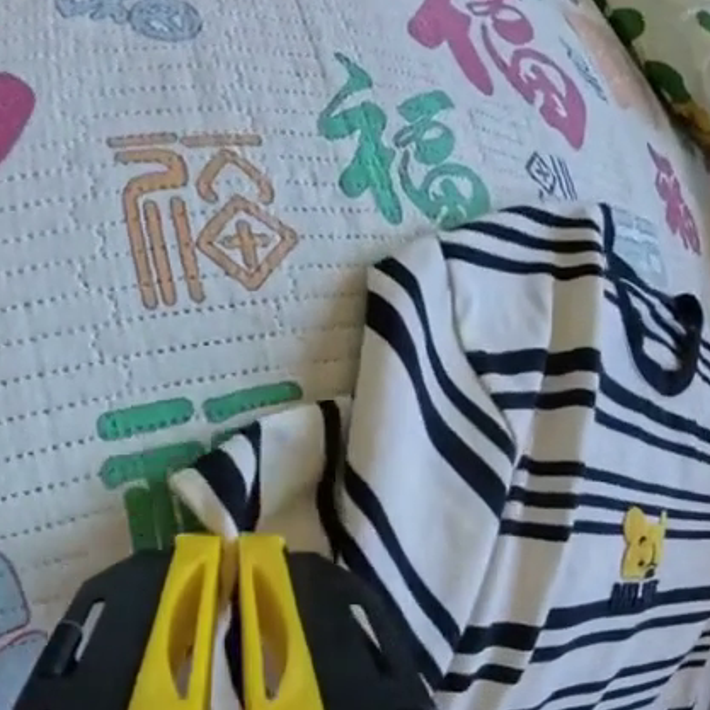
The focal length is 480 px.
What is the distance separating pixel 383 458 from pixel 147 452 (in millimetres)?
93

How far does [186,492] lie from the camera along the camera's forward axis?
155 mm

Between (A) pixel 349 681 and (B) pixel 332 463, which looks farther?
(B) pixel 332 463

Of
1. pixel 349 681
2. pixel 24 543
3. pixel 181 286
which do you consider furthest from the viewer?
pixel 181 286

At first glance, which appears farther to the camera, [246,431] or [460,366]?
[460,366]

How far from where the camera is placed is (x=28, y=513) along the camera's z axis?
0.136 metres

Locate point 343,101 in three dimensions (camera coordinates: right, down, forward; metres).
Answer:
(0.000, -0.137, 0.252)

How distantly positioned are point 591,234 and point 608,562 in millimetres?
212

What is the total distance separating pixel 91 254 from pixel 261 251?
0.226ft

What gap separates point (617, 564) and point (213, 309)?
1.023ft

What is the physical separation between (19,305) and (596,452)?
1.077ft

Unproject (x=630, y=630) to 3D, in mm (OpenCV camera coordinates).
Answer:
(232, 189, 312)

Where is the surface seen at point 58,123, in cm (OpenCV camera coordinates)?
(-11.5, -11.0, 17.6)

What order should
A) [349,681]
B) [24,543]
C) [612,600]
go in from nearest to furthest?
[349,681] < [24,543] < [612,600]

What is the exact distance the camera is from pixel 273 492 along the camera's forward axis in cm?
17.5

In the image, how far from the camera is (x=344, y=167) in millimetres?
239

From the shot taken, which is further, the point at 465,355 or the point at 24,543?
the point at 465,355

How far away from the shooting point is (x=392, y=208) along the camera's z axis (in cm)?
24.7

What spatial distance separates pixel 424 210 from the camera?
0.258 metres

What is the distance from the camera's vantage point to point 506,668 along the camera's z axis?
0.218 metres

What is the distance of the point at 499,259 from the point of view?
268 millimetres

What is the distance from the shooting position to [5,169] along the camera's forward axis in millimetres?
161

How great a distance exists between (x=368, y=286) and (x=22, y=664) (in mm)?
213
